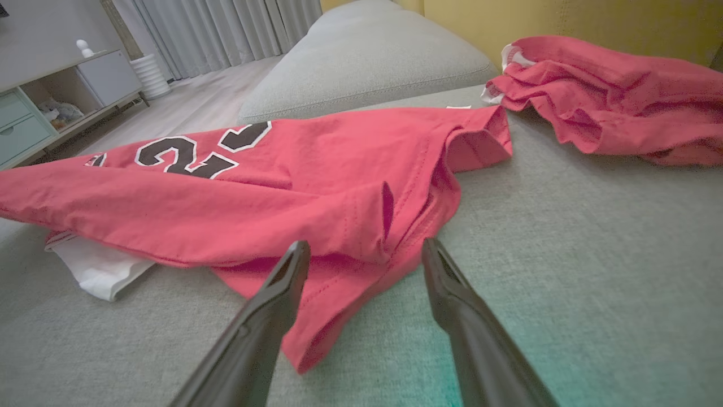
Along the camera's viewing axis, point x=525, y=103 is 21.8 centimetres out.
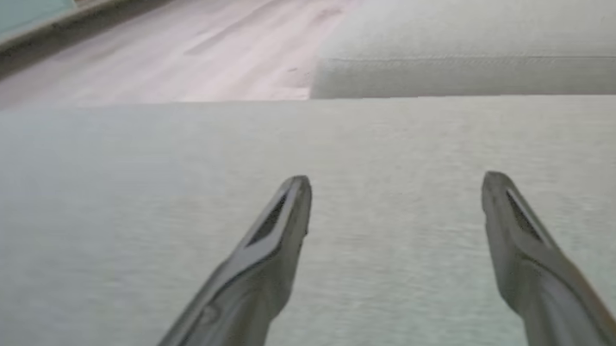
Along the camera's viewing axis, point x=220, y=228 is 23.6 centimetres out.
